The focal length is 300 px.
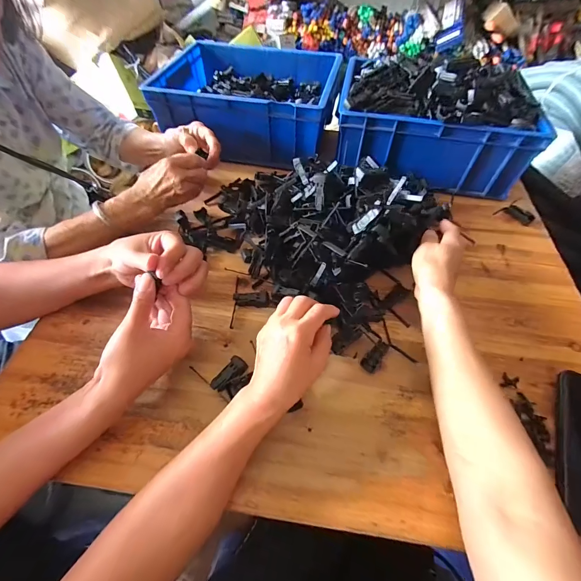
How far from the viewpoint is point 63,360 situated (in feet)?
1.239

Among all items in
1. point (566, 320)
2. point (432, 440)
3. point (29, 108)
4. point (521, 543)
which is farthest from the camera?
point (29, 108)

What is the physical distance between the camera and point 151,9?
1.389 m

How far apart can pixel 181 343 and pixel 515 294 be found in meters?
0.476

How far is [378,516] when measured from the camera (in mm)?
288

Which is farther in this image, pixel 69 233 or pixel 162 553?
pixel 69 233

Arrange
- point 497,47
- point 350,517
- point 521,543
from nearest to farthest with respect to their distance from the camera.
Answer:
point 521,543
point 350,517
point 497,47

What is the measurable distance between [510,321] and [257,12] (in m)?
1.895

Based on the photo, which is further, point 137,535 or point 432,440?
point 432,440

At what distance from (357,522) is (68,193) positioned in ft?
2.697

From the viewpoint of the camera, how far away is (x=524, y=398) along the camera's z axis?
35.1cm

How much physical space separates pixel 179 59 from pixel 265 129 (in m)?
0.279

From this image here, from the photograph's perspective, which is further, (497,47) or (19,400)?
(497,47)

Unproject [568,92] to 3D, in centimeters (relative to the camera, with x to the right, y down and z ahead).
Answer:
(63.2, -45.1, 69.1)

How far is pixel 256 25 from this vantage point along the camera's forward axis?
1575mm

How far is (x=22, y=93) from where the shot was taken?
1.776ft

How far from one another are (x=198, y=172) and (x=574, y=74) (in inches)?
34.57

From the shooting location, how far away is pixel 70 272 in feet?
1.287

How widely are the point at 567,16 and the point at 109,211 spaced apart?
221.2 cm

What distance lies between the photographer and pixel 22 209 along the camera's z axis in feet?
2.045

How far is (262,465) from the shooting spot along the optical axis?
30.9 cm

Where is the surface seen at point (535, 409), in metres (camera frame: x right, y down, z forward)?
(0.280, 0.136, 0.347)

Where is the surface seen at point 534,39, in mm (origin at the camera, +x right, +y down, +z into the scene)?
(1146, -1177, 1427)
